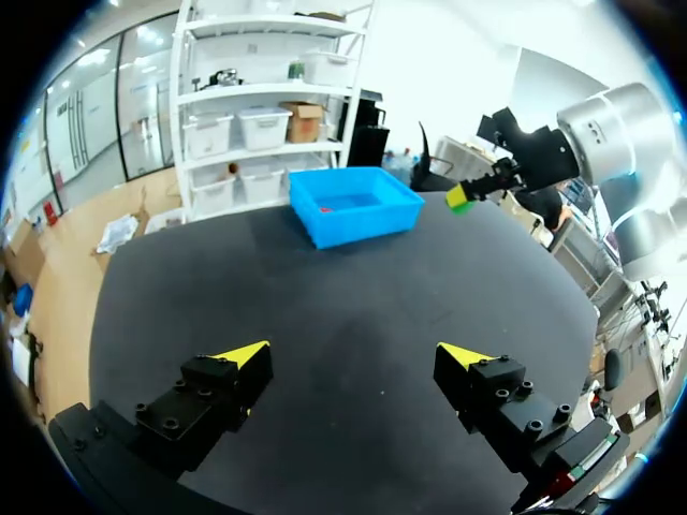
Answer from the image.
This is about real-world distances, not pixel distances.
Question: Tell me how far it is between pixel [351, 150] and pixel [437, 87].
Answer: about 1.40 m

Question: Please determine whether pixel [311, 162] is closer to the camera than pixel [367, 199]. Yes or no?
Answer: no

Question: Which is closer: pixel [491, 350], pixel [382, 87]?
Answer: pixel [491, 350]

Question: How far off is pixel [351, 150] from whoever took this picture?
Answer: about 1.62 m

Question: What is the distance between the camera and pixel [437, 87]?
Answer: about 1.79 m

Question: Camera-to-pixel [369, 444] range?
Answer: about 0.18 m

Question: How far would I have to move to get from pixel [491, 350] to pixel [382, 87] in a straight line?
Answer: about 2.20 m

